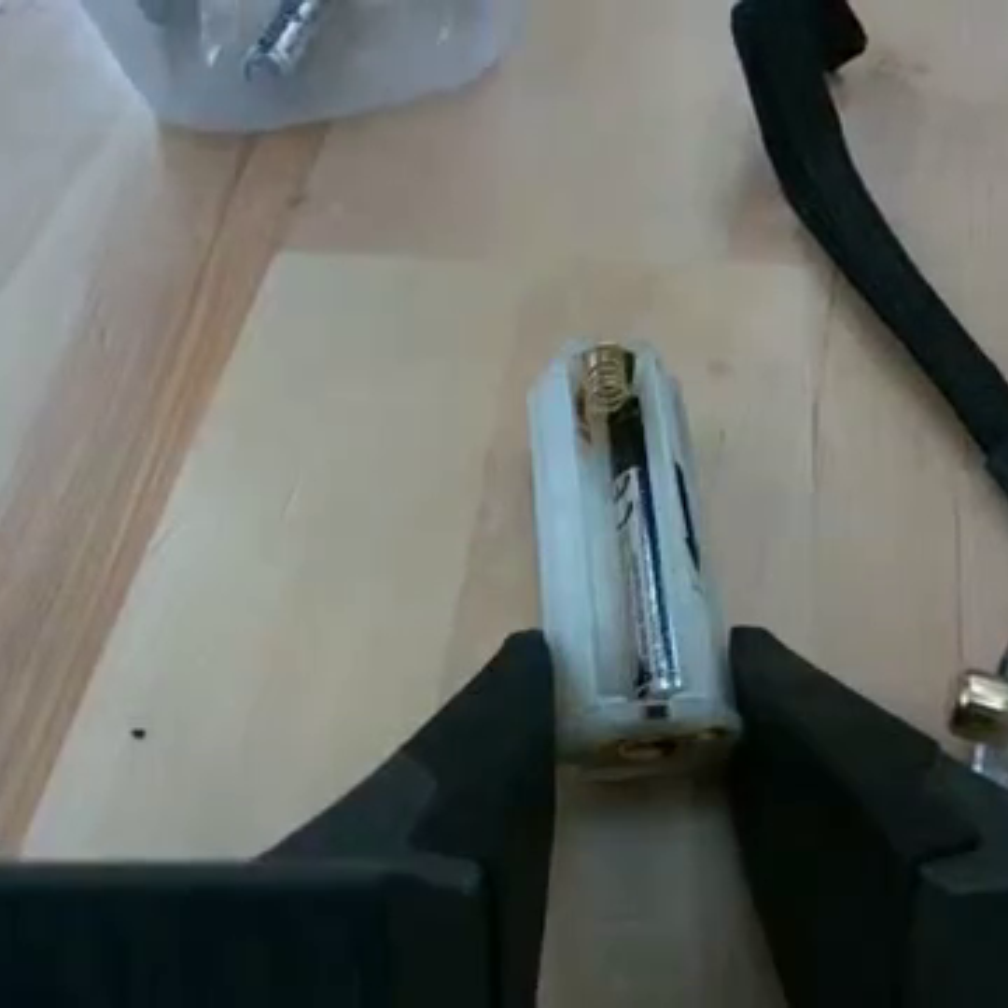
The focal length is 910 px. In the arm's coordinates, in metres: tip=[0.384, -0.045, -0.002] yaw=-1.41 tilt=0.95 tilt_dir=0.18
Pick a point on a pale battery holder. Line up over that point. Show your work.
Pale battery holder: pixel (634, 561)
Where the gripper would land: (641, 674)
Offset right in the picture ≈ -0.001 m
Offset up in the picture ≈ 0.008 m
Picture right, in the arm's axes = (cos(yaw), sin(yaw)) = (cos(-1.41), sin(-1.41)) = (0.160, -0.987)
Picture up, in the arm's axes = (-sin(yaw), cos(yaw)) = (0.987, 0.160)
Move = offset right * picture right + offset up * picture up = -0.001 * (0.160, -0.987) + 0.008 * (0.987, 0.160) = (0.008, 0.002) m
Goal = tip + move = (0.384, -0.045) + (0.008, 0.002) = (0.392, -0.043) m
Distance to move = sqrt(0.008^2 + 0.002^2) = 0.008 m
Lined up already (within 0.02 m)? 0.008 < 0.02, so yes
